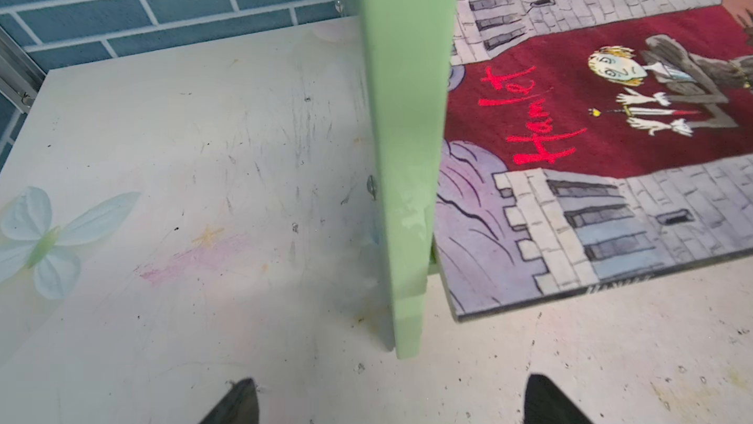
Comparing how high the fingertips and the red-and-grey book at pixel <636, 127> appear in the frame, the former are lower.
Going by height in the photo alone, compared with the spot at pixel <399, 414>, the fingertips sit higher.
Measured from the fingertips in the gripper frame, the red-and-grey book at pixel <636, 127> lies 8.1 cm right, 5.3 cm up and 4.8 cm forward.
